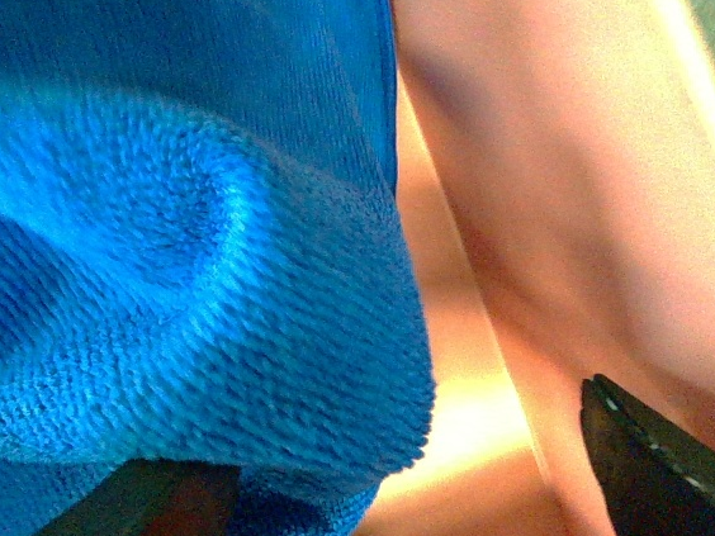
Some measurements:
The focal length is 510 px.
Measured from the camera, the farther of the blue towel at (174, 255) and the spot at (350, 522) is the spot at (350, 522).
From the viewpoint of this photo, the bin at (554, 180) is 10.5 cm away.
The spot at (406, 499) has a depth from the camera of 17.7 cm.
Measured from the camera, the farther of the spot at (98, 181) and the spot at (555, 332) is the spot at (555, 332).
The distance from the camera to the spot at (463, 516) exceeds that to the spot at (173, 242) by 10.2 cm.
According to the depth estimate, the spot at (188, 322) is 7.0 cm from the camera.
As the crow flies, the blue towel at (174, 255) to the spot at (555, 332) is 10.0 cm.
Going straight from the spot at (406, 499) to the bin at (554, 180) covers 12.5 cm.
